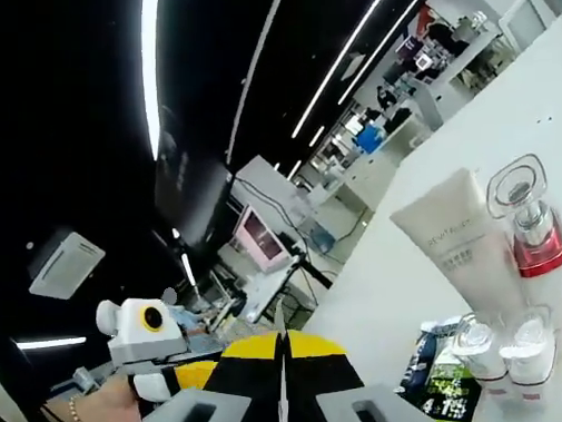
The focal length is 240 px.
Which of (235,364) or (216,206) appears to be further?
(216,206)

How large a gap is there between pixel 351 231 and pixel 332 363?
399.3cm

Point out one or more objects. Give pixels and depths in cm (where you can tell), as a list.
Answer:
- red band (536, 253)
- pale squeeze tube (462, 253): 10.6 cm

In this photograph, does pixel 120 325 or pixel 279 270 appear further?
pixel 279 270

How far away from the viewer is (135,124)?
83.20 inches

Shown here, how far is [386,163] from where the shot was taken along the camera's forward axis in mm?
2464

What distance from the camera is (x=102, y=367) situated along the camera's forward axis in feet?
10.864

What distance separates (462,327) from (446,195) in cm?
7.6

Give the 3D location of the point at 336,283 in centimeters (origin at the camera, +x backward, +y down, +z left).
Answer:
(-67.8, 21.8, -16.9)

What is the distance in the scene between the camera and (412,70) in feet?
12.208

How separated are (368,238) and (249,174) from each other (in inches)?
176.09

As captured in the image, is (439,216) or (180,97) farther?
(180,97)

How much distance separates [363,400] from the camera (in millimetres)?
47

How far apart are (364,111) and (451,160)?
5.333 meters

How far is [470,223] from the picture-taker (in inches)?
3.80

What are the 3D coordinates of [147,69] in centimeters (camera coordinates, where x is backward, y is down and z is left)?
(-140.2, -114.5, 104.6)

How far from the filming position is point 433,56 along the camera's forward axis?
3.125m

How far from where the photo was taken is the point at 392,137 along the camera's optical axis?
2.276 m
